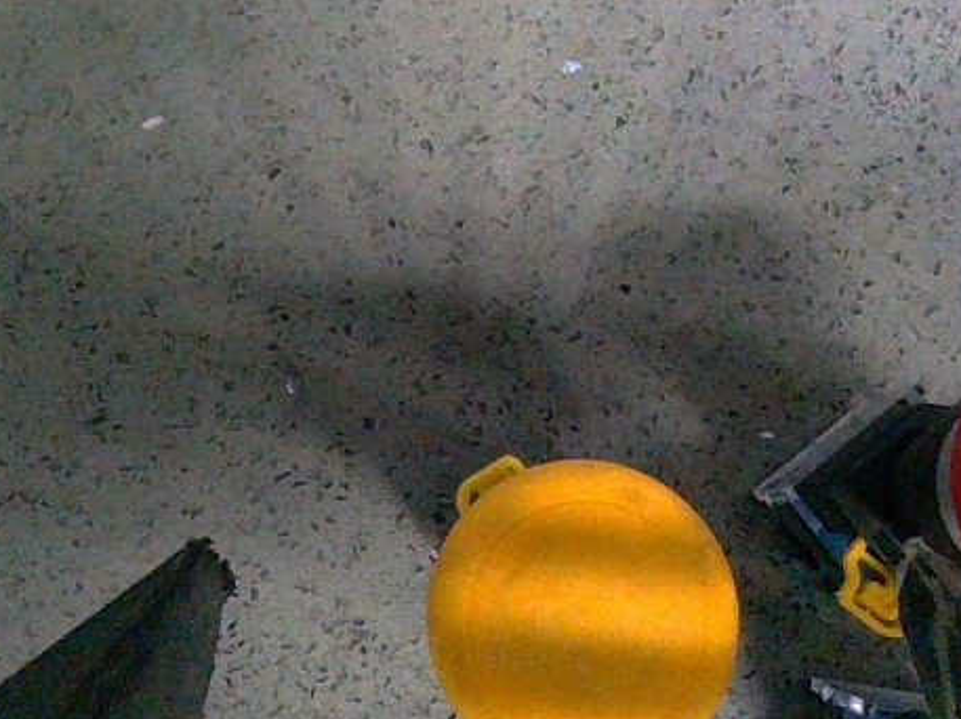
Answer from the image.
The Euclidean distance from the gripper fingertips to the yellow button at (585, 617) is 6 mm.
